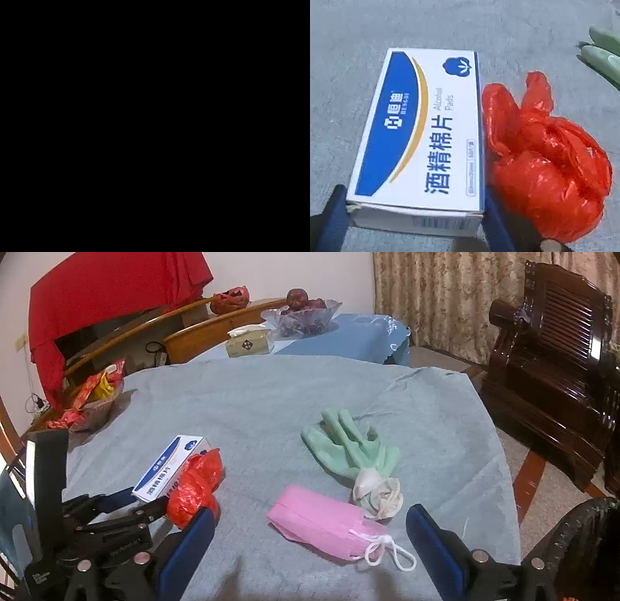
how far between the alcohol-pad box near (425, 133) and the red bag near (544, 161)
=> 0.054 m
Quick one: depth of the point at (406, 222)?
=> 0.113 m
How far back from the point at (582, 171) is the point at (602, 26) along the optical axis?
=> 0.189 m
